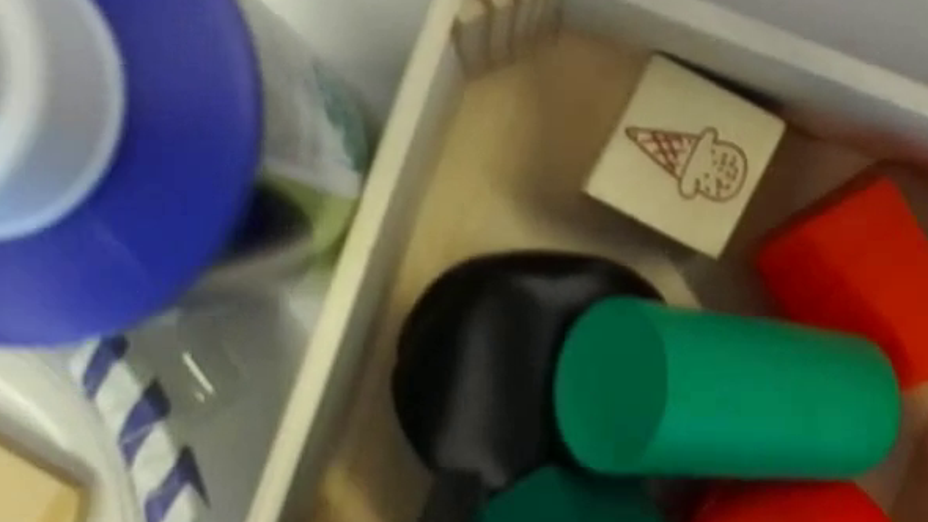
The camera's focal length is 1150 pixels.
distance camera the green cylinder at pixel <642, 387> Depth: 19.9 centimeters.
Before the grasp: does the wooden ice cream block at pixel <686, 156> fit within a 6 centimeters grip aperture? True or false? true
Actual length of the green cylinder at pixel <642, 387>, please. That's around 6.8 centimeters.
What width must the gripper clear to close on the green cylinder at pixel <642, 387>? Maybe 2.9 centimeters.
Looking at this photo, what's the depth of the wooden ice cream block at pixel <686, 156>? It's roughly 22.9 centimeters from the lens.
